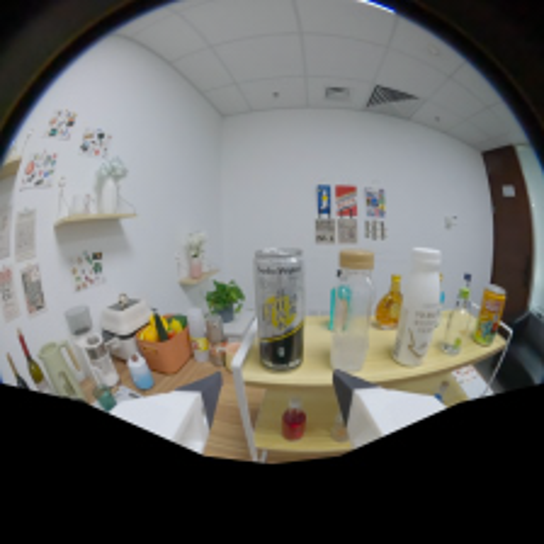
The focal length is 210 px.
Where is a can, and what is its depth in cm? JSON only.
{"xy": [278, 273], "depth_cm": 20.8}
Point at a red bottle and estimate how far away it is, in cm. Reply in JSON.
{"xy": [292, 421], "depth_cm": 26.7}
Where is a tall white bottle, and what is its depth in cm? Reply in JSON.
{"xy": [421, 312], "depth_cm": 19.6}
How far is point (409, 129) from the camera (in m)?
1.536
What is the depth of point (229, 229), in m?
2.102
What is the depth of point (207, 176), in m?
1.712
